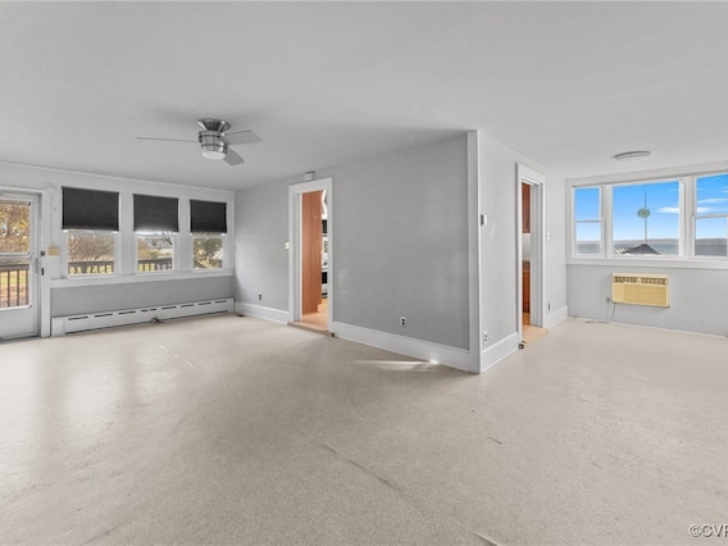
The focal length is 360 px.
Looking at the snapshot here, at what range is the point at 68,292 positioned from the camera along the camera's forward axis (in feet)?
18.1

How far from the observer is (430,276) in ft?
13.9

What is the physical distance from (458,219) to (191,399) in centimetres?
315

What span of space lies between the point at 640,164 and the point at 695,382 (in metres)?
3.23

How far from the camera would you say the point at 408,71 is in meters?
2.47

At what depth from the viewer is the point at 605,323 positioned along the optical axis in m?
6.03

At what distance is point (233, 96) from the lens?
2832mm

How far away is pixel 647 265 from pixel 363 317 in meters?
4.60

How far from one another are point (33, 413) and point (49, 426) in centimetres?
34

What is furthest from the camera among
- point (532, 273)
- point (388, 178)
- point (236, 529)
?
point (532, 273)

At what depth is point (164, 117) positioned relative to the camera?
10.6 ft

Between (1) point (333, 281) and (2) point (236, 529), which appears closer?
(2) point (236, 529)

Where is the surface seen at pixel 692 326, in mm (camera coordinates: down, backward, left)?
(782, -5378, -4836)

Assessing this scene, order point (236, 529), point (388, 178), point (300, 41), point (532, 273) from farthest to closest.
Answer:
point (532, 273), point (388, 178), point (300, 41), point (236, 529)

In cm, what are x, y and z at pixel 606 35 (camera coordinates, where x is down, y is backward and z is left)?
(-134, -205, -137)

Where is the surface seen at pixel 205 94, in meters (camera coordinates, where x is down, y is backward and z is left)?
(-1.39, -2.78, 1.23)

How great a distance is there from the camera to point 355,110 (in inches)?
125

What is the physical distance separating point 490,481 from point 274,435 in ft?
4.64

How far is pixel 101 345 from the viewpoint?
189 inches

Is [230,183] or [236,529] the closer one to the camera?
[236,529]

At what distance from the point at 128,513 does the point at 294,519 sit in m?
0.82

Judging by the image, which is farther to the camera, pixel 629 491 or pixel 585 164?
pixel 585 164

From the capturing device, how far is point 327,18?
1.88m
